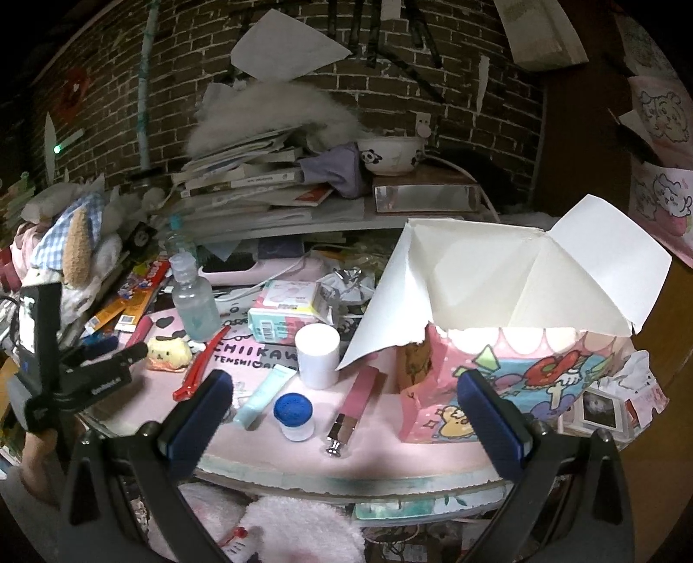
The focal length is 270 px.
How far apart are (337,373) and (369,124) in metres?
0.61

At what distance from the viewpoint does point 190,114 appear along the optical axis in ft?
1.79

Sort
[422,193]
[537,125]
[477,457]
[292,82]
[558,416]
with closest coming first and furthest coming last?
[558,416] < [477,457] < [422,193] < [292,82] < [537,125]

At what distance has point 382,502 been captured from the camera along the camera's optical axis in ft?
0.56

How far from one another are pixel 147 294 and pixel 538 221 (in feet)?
2.20

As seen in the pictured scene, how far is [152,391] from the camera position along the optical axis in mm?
216

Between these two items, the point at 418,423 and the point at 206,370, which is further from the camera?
the point at 206,370

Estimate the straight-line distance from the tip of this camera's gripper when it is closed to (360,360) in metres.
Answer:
0.15

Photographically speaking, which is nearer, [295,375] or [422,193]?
[295,375]

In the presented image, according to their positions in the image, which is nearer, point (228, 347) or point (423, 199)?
point (228, 347)

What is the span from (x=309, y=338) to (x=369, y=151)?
0.30m

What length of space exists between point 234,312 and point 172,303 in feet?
0.37

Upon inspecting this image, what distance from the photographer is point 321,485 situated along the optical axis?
0.547 ft

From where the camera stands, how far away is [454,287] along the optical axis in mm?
259

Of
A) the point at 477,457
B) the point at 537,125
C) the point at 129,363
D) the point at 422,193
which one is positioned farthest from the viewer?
the point at 537,125

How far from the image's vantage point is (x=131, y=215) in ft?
1.36

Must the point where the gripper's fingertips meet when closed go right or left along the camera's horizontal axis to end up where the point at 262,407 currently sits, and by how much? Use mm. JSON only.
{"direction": "left", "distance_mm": 78}

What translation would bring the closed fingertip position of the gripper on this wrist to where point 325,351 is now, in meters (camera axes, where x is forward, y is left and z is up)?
(0.091, 0.019, -0.012)

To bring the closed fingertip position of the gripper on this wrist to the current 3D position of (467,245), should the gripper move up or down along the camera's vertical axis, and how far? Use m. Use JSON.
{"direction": "up", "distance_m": 0.082}

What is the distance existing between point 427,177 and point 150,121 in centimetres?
86.0

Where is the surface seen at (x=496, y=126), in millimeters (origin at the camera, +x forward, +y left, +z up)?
(536, -413, 460)

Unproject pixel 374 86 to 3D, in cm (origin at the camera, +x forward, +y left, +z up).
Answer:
(51.7, -7.0, 52.3)

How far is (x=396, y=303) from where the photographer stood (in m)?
0.15

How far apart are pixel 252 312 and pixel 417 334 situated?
0.19 m

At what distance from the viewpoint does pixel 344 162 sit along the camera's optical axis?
1.279ft

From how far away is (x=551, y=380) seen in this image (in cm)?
12.8

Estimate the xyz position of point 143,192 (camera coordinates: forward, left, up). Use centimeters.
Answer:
(47.9, 50.2, 25.1)
